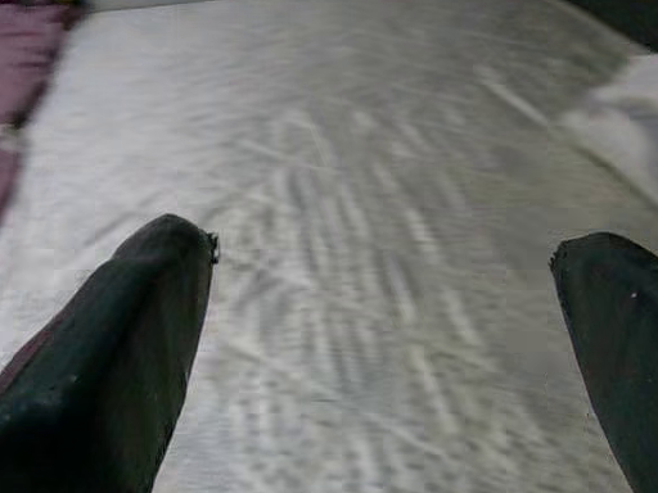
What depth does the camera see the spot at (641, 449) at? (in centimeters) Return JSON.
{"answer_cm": 7.8}

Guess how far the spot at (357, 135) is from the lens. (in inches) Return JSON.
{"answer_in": 31.3}

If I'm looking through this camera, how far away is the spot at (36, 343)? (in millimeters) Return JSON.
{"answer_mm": 64}

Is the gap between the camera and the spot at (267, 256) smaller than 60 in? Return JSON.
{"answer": true}

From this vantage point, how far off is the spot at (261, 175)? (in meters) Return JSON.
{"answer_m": 0.730}

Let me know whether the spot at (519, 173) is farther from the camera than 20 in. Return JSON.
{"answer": true}

